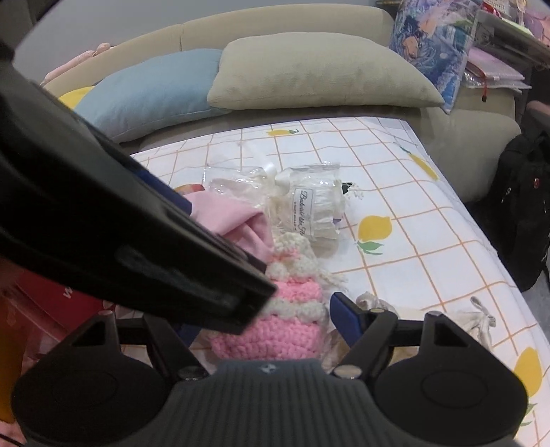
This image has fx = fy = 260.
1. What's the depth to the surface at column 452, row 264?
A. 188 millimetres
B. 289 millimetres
A. 188 millimetres
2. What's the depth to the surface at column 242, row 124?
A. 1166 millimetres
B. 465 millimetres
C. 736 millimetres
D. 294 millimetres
B. 465 millimetres
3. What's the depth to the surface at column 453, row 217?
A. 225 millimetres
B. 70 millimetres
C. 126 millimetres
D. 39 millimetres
A. 225 millimetres
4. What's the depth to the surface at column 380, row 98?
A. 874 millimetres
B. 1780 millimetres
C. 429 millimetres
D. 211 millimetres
C. 429 millimetres
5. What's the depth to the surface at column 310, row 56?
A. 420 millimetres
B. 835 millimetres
A. 420 millimetres
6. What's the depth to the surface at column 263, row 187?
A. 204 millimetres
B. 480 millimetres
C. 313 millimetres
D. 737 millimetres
A. 204 millimetres
